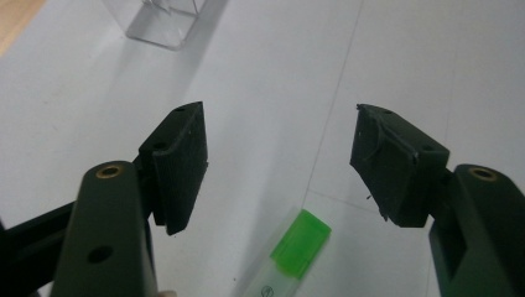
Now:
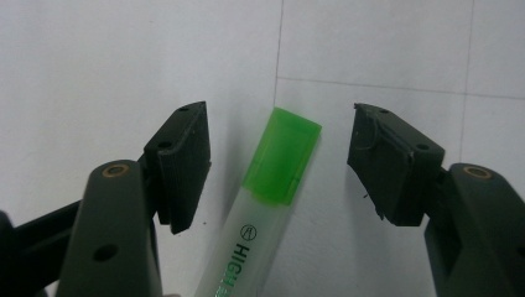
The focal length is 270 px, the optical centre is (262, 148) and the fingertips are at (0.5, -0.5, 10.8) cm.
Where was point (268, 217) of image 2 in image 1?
[284, 283]
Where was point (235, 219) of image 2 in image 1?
[260, 279]
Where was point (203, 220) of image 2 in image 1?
[233, 276]
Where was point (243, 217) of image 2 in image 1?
[265, 281]
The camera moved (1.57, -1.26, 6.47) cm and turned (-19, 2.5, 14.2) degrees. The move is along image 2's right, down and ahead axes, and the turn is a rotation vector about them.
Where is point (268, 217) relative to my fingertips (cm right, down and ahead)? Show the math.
In image 1: (284, 283)
Lens distortion: small
Without the rotation = (284, 283) rotated by (19, -2.5, -14.2) degrees = (289, 177)
Shift in y = 177 - 217 = -40 px
Pixels from centre = 177 - 148 = 29 px
Depth = (focal length × move down - pixels from centre × move ahead) / shift = (270 × (-1.26) - 29 × 6.47) / (-40) = (-340.2 - 187.63) / (-40) = -527.83 / (-40) = 13.2 cm
Right of the camera = (x - centre x) × depth / focal length = (268 - 262) × 13.2 / 270 = 0.3 cm
Down from the camera = (y - centre y) × depth / focal length = (217 - 148) × 13.2 / 270 = 3.4 cm
From the fingertips = (right, down, depth) - fingertips = (0.3, 3.4, 13.2) - (0.5, -0.5, 10.8) = (-0.2, 3.9, 2.4) cm
Between the fingers? no
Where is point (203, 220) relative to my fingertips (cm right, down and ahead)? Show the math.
In image 1: (233, 276)
Lens distortion: small
Without the rotation = (233, 276) rotated by (19, -2.5, -14.2) degrees = (243, 183)
Shift in x = 243 - 203 = 40 px
Pixels from centre = 243 - 262 = -19 px
Depth = (focal length × move right - pixels from centre × move ahead) / shift = (270 × 1.57 - (-19) × 6.47) / 40 = (423.9 - (-122.93)) / 40 = 546.83 / 40 = 13.7 cm
Right of the camera = (x - centre x) × depth / focal length = (203 - 262) × 13.7 / 270 = -3.0 cm
Down from the camera = (y - centre y) × depth / focal length = (220 - 148) × 13.7 / 270 = 3.7 cm
From the fingertips = (right, down, depth) - fingertips = (-3.0, 3.7, 13.7) - (0.5, -0.5, 10.8) = (-3.5, 4.2, 2.9) cm
Between the fingers? no
